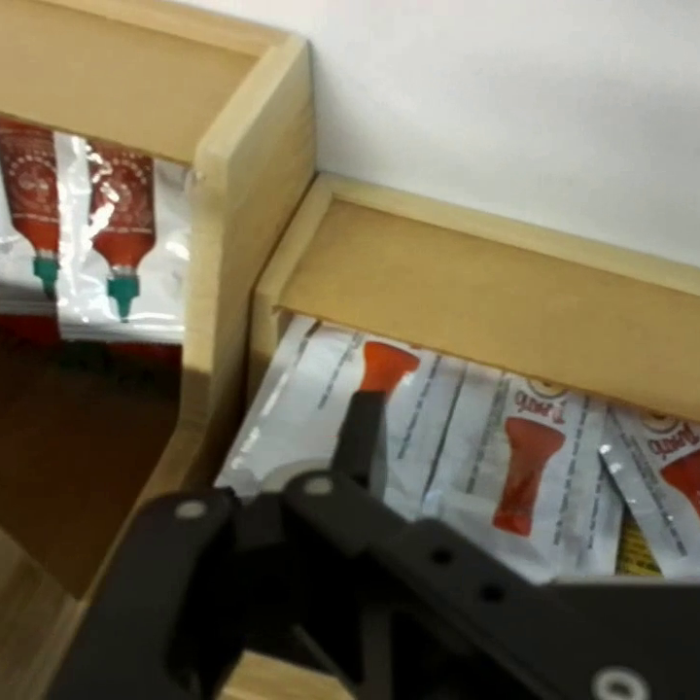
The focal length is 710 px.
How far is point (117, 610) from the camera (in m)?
0.089
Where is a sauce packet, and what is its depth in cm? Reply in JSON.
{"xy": [521, 492], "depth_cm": 17.0}
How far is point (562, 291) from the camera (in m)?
0.194
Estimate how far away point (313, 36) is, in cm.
17.9
